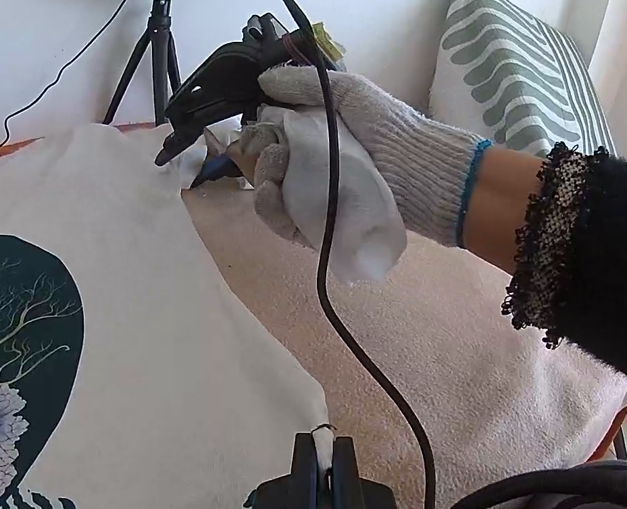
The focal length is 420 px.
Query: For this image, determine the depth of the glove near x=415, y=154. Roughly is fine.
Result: 20 cm.
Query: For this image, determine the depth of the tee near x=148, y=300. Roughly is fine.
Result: 23 cm.
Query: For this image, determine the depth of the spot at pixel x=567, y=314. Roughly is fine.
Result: 15 cm.
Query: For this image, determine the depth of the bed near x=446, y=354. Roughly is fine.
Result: 24 cm.
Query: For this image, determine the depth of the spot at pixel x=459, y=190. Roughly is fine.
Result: 19 cm.
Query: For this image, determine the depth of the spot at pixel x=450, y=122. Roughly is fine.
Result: 75 cm.
